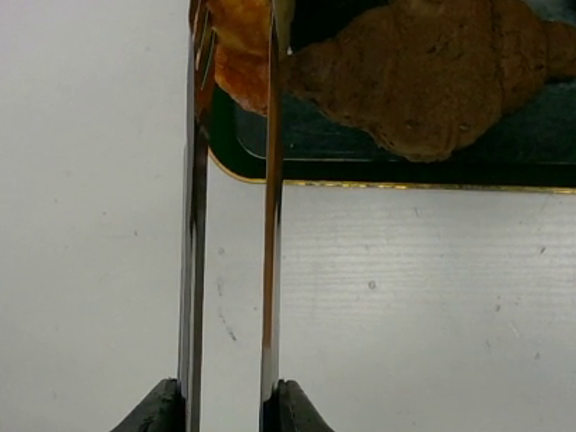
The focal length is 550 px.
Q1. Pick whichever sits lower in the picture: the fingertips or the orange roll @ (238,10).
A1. the fingertips

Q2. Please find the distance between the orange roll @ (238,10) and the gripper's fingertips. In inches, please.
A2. 4.2

